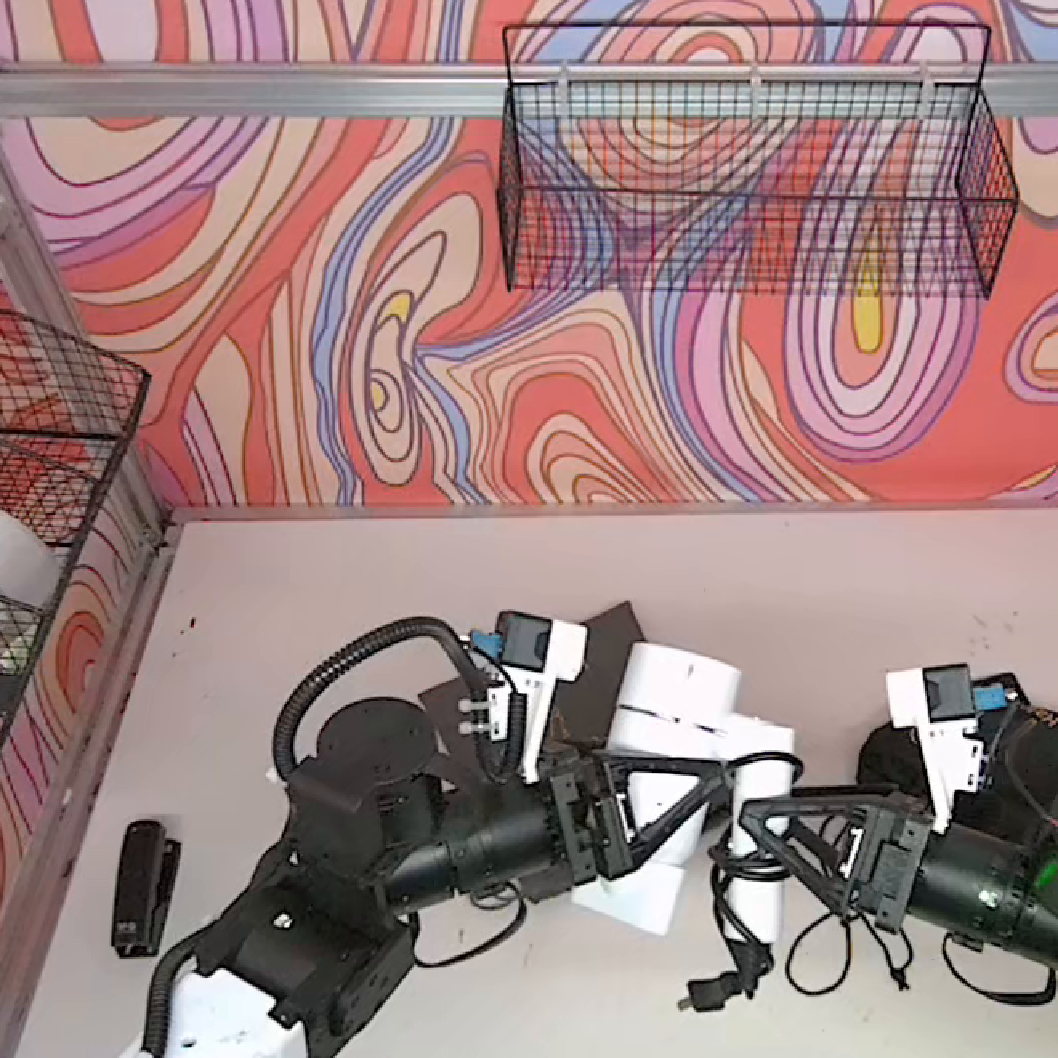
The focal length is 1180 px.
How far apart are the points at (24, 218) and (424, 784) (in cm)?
72.0
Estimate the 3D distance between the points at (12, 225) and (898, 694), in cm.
82.1
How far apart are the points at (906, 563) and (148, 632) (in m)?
0.75
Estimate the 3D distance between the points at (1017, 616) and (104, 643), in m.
0.90
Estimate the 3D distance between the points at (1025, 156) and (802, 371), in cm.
27.5
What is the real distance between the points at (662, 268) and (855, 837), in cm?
63.2
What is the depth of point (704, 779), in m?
0.65
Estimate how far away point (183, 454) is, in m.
1.21
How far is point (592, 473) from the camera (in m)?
1.24
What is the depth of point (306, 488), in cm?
124.7
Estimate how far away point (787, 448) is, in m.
1.22
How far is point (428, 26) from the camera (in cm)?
90.2
